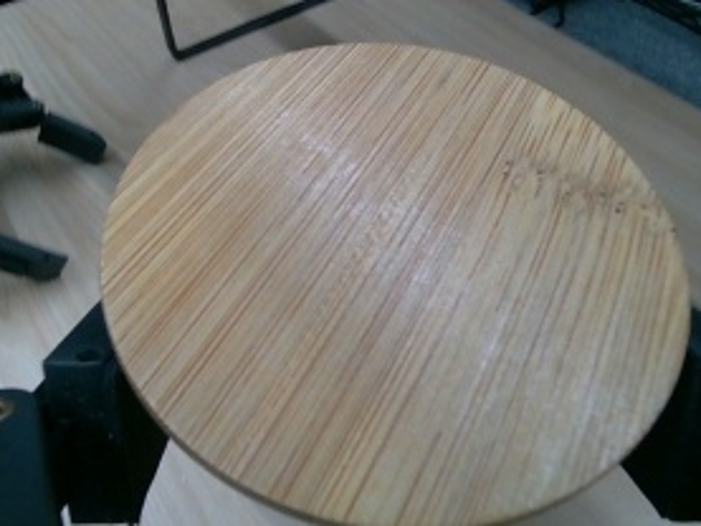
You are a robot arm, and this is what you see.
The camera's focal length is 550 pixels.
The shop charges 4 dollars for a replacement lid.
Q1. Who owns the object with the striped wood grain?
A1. I can't tell who owns it from the photo.

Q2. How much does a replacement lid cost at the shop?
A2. A replacement lid costs 4 dollars.

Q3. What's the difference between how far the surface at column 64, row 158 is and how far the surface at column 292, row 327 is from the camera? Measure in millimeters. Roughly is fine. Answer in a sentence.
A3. The range offset of the surface at column 64, row 158 beyond the surface at column 292, row 327 is 321 mm.

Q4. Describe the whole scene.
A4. A round, light brown disc with a striped wood grain fills most of the view, with black gripper-like parts at the lower left and right. Behind it is a pale wood-look surface with some black objects on or near it, and a patch of blue-grey shows in the top right corner.

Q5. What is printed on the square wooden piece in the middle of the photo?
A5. The wooden piece is round rather than square, and no print can be seen on it.

